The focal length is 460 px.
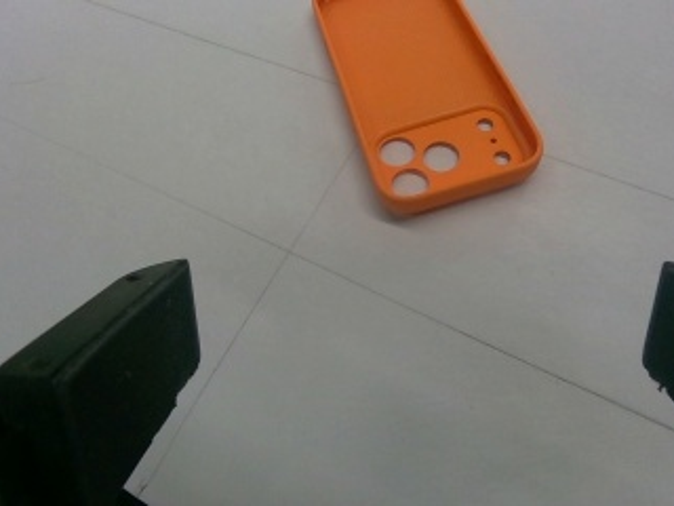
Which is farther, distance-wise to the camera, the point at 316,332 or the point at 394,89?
the point at 394,89

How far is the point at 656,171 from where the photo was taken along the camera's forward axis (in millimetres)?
192

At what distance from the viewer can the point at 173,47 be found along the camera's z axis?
273 mm

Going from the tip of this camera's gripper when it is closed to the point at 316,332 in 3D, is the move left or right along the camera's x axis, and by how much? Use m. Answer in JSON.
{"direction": "left", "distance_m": 0.026}

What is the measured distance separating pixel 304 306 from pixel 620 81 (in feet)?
0.620

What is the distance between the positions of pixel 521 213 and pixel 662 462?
0.106 m

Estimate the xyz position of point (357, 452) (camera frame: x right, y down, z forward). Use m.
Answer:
(0.008, 0.074, 0.169)

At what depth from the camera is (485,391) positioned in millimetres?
169

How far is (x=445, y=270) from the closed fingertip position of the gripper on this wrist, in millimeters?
84

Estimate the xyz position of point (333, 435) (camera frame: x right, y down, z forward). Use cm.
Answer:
(-0.1, 6.9, 17.3)

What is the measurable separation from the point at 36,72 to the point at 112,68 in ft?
0.154

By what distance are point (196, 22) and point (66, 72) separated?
0.263 feet

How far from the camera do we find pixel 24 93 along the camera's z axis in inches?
10.83

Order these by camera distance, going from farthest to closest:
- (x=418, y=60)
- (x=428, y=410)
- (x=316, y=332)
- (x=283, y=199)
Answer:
(x=418, y=60) > (x=283, y=199) > (x=316, y=332) > (x=428, y=410)

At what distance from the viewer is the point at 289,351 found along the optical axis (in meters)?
0.189

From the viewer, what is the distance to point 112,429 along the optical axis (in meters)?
0.069

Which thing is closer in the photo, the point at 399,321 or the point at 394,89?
the point at 399,321

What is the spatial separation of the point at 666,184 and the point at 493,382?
0.118 metres

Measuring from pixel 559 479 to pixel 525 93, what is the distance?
0.569ft

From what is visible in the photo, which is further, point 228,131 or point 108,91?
point 108,91

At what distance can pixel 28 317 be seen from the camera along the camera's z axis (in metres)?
0.216

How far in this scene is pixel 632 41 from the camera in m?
0.223

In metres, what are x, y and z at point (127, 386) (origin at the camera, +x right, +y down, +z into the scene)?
(-0.032, 0.020, 0.072)

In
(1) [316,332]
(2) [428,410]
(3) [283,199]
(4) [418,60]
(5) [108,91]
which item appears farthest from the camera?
(5) [108,91]

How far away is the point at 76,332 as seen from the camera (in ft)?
0.226

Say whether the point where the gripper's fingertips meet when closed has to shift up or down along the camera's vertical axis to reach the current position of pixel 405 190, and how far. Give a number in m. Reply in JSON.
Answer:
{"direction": "up", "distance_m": 0.035}

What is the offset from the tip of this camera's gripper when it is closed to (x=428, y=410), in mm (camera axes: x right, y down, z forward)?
(16, 53, 59)
